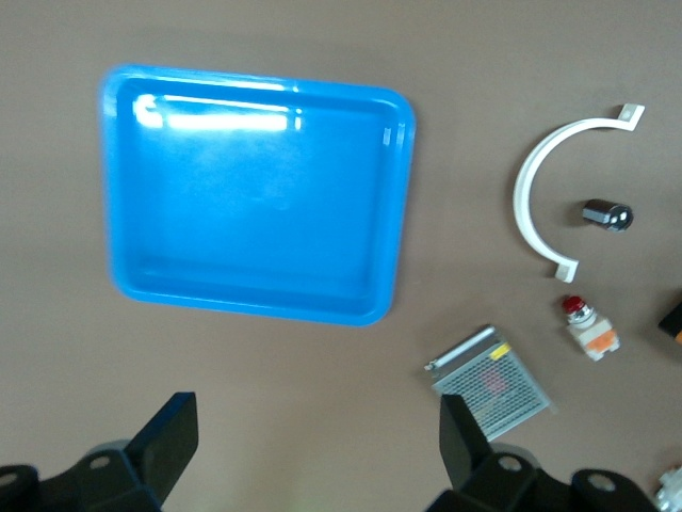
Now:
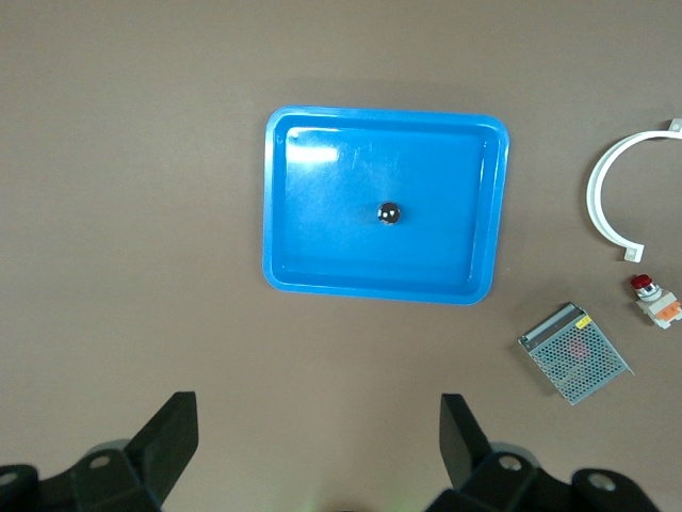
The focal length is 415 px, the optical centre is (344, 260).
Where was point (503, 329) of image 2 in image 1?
[410, 352]
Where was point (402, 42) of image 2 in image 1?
out of view
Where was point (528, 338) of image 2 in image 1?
[437, 365]
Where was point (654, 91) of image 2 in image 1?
[603, 66]
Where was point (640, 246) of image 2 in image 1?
[574, 263]
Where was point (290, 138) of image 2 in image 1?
[141, 107]
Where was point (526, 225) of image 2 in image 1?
[440, 230]
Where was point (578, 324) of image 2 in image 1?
[493, 354]
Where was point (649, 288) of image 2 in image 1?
[581, 313]
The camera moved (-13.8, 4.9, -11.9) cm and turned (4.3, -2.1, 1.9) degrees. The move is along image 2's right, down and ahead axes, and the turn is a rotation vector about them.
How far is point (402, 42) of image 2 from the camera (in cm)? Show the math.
Match in image 1: out of view, so can't triangulate
Depth by eye ≈ 56.7 cm
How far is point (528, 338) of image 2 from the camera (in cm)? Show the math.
Match in image 1: (437, 365)
Lens distortion: small
Without the rotation = (437, 365) rotated by (-4.3, 2.1, -1.9) degrees = (459, 396)
Shift in x = 459 − 528 = -69 px
Pixels from centre = 459 − 344 = 115 px
Depth = (focal length × move right − pixels from centre × move ahead) ÷ shift = (415 × (-13.8) − 115 × (-11.9)) ÷ (-69) = (-5727 − (-1368.5)) ÷ (-69) = -4358.5 ÷ (-69) = 63.2 cm
